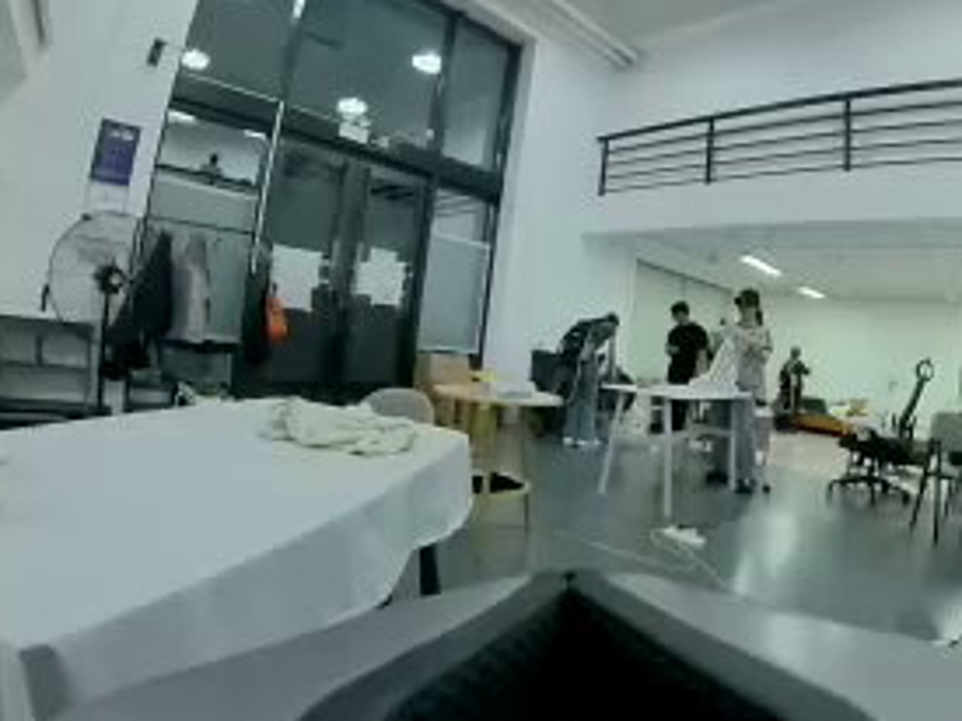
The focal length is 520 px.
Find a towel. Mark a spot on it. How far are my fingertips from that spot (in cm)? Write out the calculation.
Where the fingertips would meet: pixel (591, 564), depth ~ 11.0 cm
Towel: pixel (323, 428), depth ~ 104.0 cm
Forward = object depth - fingertip depth = 104.0 - 11.0 = 93.0 cm
Right of the fingertips ~ -49.3 cm
Down from the fingertips ~ 17.1 cm
Distance = sqrt(forward**2 + right**2 + down**2) = sqrt(93.0**2 + (-49.3)**2 + 17.1**2) = 106.6 cm
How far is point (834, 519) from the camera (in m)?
3.047
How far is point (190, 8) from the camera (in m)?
3.198
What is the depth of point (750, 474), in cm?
362.0
